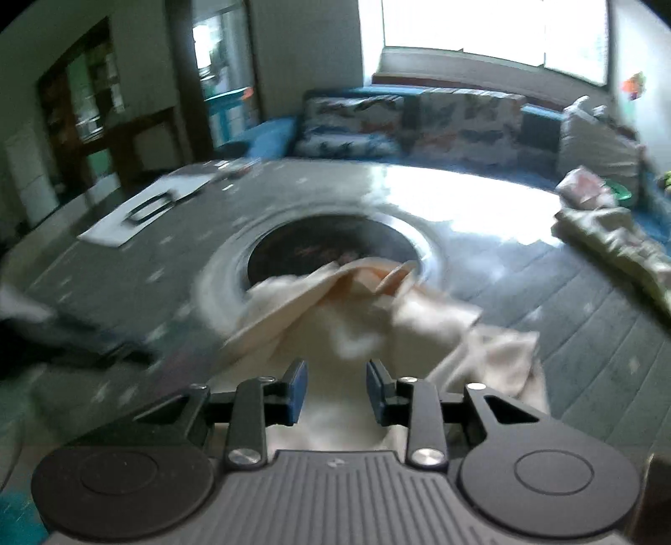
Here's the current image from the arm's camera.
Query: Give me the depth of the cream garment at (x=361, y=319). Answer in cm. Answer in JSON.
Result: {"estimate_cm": 25.0}
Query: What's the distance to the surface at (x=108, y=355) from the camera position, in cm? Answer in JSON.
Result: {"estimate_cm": 27.7}
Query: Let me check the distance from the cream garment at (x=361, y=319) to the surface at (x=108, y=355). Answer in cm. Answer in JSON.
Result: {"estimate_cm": 28.3}
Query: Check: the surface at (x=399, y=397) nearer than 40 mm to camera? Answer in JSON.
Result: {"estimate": false}
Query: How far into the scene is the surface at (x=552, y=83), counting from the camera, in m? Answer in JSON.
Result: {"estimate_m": 1.584}
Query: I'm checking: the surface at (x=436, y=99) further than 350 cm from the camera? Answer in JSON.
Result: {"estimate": false}
